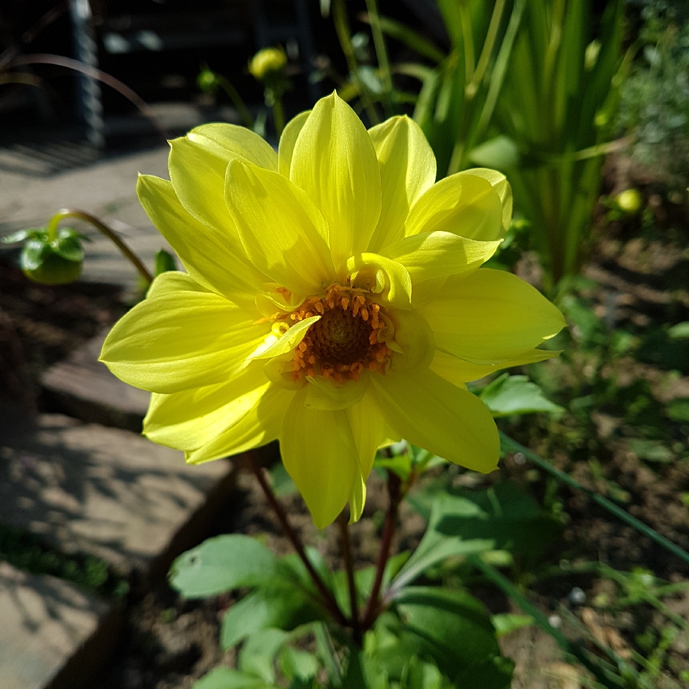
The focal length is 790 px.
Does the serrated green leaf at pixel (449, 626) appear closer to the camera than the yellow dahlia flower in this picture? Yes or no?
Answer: No
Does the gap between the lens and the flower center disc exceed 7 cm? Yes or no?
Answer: Yes
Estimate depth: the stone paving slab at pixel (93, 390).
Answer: About 39.3 cm
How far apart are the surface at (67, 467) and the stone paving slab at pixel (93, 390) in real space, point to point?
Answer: About 4.6 cm
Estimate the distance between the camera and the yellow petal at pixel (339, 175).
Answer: About 16.9 cm
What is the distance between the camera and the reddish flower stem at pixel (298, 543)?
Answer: About 22.8 cm
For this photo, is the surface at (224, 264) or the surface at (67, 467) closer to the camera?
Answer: The surface at (224, 264)
